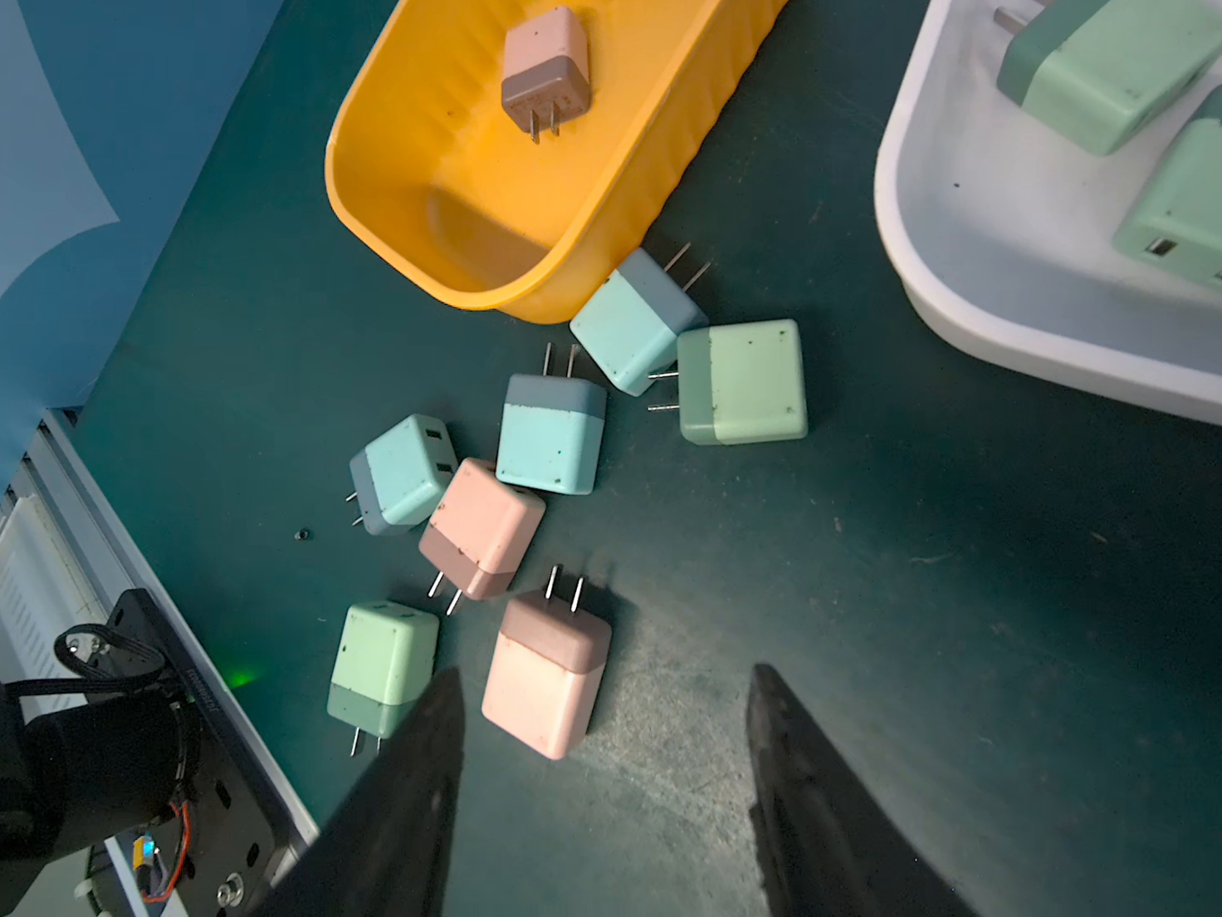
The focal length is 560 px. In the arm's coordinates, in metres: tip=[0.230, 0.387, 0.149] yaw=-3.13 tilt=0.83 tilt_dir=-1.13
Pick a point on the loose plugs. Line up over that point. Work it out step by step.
Loose plugs: pixel (551, 436)
Where the gripper would land: (754, 635)
Gap right in the image: about -0.074 m
Gap up in the image: about 0.073 m
Image right, in the arm's axes = (cos(yaw), sin(yaw)) = (cos(-3.13), sin(-3.13)) = (-1.000, -0.012)
Image up, in the arm's axes = (-sin(yaw), cos(yaw)) = (0.012, -1.000)
Move = gap right * image right + gap up * image up = -0.074 * (-1.000, -0.012) + 0.073 * (0.012, -1.000) = (0.075, -0.072) m
Goal = tip + move = (0.230, 0.387) + (0.075, -0.072) = (0.305, 0.315) m
Length of the move = sqrt(0.075^2 + (-0.072)^2) = 0.104 m
Already lined up (within 0.02 m)? 0.104 >= 0.02, so no
